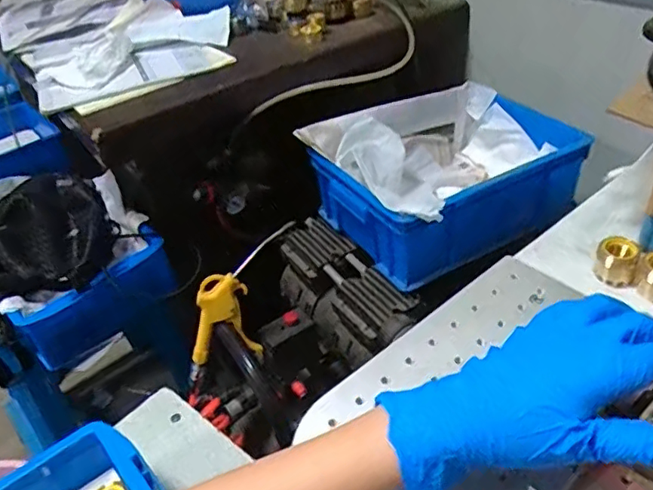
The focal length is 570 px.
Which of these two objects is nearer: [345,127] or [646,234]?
[646,234]

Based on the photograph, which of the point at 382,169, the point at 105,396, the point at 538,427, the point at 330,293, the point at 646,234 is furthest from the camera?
the point at 105,396

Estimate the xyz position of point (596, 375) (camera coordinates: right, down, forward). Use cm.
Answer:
(14.2, 6.9, 29.9)

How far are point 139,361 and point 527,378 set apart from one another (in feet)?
4.090

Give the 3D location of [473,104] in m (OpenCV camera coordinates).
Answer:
(0.249, -0.239, 0.967)

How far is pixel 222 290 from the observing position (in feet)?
2.486

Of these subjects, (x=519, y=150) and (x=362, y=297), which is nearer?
(x=362, y=297)

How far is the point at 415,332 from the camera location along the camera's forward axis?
1.443 ft

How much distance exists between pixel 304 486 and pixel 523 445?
0.372ft

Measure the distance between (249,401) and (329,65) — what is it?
1.734ft

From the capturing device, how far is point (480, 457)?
29.2 cm

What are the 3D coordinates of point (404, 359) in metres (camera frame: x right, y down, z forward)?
(0.058, 0.085, 0.422)

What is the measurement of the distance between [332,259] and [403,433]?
0.596m

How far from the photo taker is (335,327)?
0.847 metres

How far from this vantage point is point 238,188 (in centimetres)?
92.0

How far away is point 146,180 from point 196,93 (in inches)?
7.32

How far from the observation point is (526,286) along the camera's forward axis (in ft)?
1.559

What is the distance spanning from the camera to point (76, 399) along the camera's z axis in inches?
55.45

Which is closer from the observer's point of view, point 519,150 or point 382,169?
point 382,169

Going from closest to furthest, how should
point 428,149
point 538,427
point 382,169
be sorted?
point 538,427
point 382,169
point 428,149

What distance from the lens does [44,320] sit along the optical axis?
81.6cm

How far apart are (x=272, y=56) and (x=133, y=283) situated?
43.0 centimetres

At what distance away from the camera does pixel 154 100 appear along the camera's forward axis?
830mm
